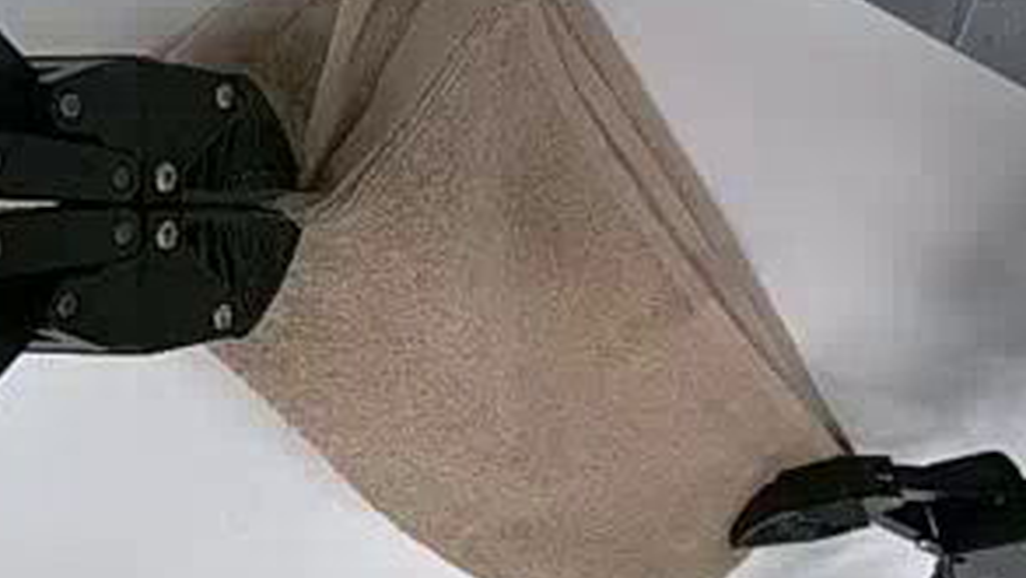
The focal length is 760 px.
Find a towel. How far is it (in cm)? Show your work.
Location: (520, 352)
Endpoints: (280, 408), (677, 151)
Size in the image = sqrt((677 - 280)**2 + (408 - 151)**2) = 473 px
Actual size ~ 18.2 cm
Distance from the camera = focal length * actual size / size in the image = 760 * 18.2 / 473 = 29.2 cm
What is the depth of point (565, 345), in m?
0.319
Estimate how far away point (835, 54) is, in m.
0.304
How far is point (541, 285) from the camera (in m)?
0.300
